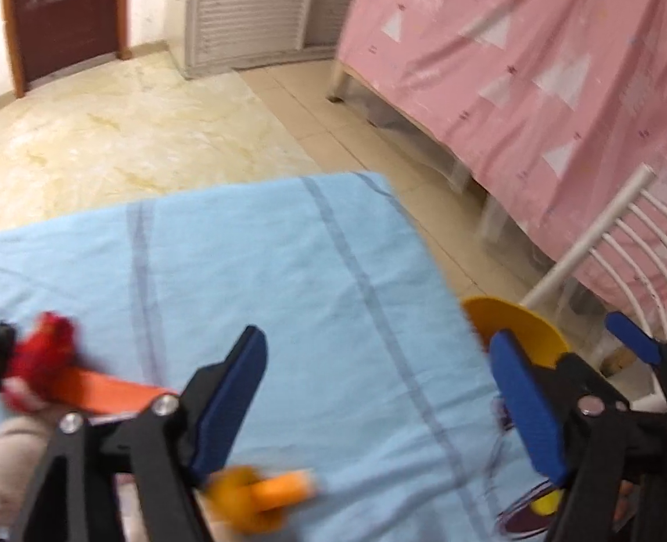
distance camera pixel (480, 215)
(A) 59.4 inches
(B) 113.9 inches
A

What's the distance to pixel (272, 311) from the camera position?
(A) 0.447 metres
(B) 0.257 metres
B

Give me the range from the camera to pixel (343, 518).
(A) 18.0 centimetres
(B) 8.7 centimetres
A

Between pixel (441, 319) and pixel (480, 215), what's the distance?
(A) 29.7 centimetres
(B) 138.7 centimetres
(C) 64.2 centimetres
B

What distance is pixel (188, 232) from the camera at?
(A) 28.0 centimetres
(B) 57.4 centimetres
A

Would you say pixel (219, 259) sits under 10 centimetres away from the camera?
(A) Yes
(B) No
B

